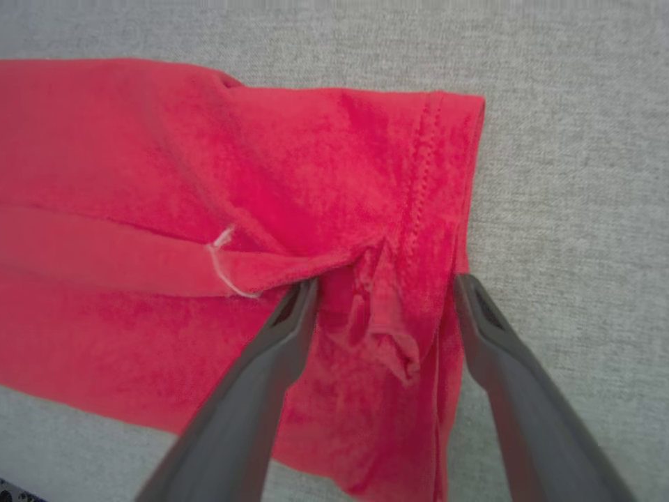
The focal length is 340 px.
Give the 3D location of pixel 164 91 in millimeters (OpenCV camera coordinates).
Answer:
(-60, -57, 128)

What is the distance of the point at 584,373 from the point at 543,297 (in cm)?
2.6

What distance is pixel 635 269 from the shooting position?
0.10m

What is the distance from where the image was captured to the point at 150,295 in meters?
0.14

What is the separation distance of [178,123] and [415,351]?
4.45 inches

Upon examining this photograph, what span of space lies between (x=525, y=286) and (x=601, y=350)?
30 mm

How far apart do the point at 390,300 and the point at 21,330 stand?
0.16 meters

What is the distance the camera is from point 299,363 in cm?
8.7

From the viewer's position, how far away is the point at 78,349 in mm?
148

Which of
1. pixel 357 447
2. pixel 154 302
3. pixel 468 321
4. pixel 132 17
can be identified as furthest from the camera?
pixel 132 17

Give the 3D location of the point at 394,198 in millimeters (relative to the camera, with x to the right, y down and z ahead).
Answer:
(19, -17, 108)

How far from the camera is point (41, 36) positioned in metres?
0.18

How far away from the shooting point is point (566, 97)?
106mm

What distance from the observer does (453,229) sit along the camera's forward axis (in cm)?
10.3

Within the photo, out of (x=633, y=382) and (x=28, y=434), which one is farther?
(x=28, y=434)

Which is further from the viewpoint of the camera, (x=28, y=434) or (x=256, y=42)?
(x=28, y=434)

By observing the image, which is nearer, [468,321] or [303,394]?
[468,321]

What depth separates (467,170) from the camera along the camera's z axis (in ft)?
0.34

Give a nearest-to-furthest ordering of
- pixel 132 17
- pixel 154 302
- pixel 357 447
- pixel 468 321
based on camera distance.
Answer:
pixel 468 321 < pixel 357 447 < pixel 154 302 < pixel 132 17

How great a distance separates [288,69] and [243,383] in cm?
11.9

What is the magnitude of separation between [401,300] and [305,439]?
0.193 feet

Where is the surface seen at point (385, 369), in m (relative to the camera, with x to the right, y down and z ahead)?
(0.017, 0.039, 0.110)

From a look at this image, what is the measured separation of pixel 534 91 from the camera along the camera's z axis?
0.11 meters
